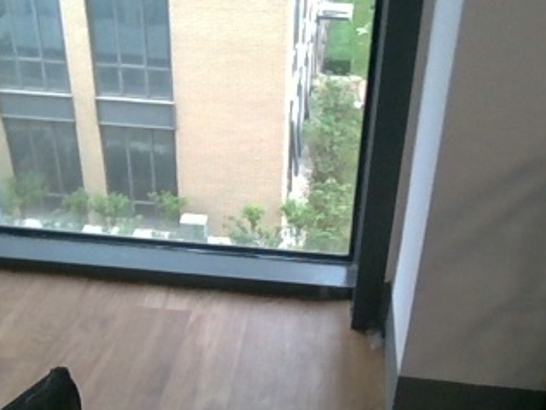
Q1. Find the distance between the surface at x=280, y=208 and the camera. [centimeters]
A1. About 119.3 cm from the camera.

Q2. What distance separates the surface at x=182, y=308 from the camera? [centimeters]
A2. Somewhere near 113.8 cm.

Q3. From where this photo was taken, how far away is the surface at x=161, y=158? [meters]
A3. Around 1.168 m.

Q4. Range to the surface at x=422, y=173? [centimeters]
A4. Its depth is about 79.1 cm.

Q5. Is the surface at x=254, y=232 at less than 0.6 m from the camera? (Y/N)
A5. N.

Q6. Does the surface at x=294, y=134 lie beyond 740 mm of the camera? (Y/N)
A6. Y.

